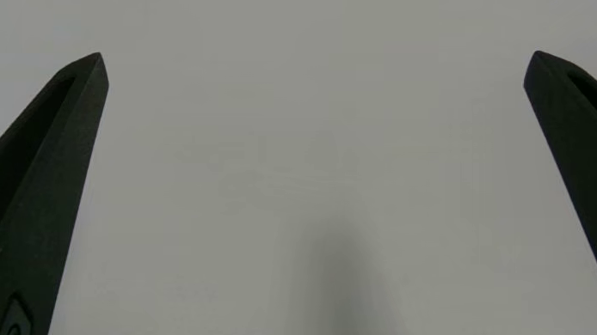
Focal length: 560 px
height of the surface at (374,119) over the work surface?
0 millimetres
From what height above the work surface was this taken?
180 millimetres
